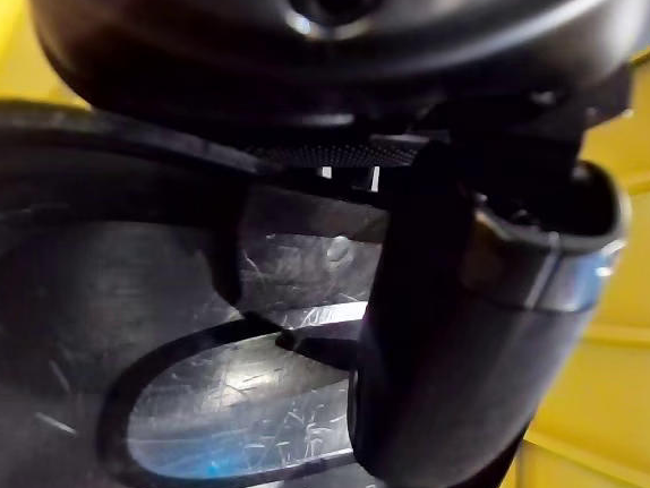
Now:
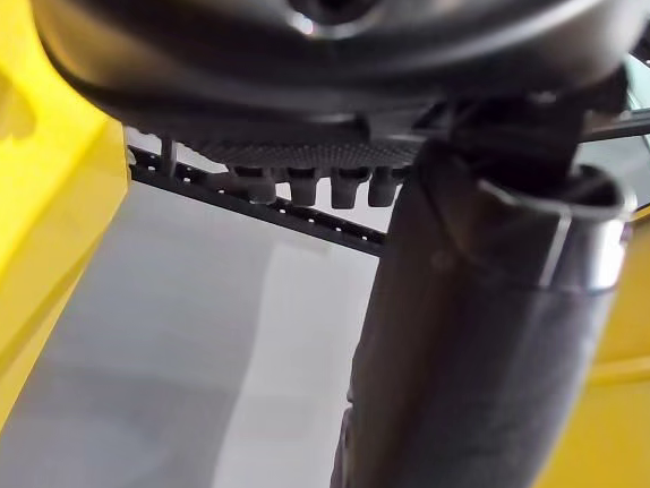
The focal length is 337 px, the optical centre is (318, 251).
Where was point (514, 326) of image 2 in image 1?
on the gripper
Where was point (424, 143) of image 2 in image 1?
on the gripper
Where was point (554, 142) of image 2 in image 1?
on the gripper
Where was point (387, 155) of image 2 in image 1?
on the gripper
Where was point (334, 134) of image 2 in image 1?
on the gripper
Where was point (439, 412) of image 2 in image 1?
on the gripper
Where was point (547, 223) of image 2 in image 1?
on the gripper
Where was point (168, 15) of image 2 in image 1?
on the gripper
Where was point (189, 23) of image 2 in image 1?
on the gripper
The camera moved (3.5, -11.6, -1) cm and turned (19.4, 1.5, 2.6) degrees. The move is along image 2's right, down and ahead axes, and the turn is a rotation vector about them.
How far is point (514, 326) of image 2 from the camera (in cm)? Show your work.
Match in image 1: it moves with the camera, so can't triangulate
Estimated depth: about 4.8 cm
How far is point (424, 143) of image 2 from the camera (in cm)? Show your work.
Match in image 1: it moves with the camera, so can't triangulate
Estimated depth: about 5.7 cm
